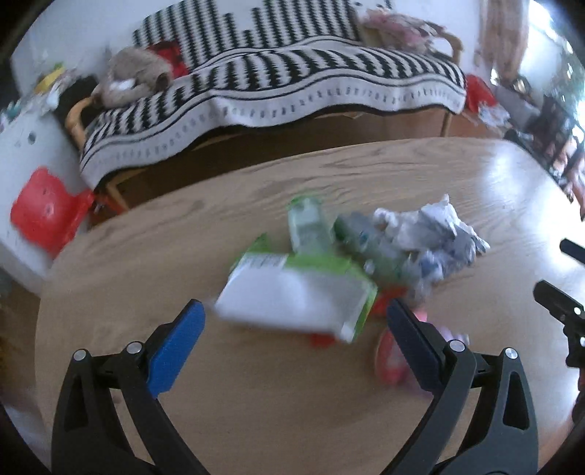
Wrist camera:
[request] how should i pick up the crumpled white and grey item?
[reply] pinch it gently by a raised fold and lift slowly so it doesn't drag the things next to it.
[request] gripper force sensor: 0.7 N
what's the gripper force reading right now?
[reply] the gripper force sensor reads 0.7 N.
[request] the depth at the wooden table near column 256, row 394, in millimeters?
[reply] ~149 mm
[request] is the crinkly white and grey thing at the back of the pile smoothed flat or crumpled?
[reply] crumpled up
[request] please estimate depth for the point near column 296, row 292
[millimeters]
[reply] ~155 mm
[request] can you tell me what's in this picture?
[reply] a blurry pile of small items, some green and white and some pinkish, sits on a wooden table between dark gripper fingers, with a seat draped in black and white patterned cloth behind it.
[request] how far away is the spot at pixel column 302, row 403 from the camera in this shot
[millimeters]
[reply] ~141 mm
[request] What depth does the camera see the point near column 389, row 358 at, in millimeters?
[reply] ~127 mm
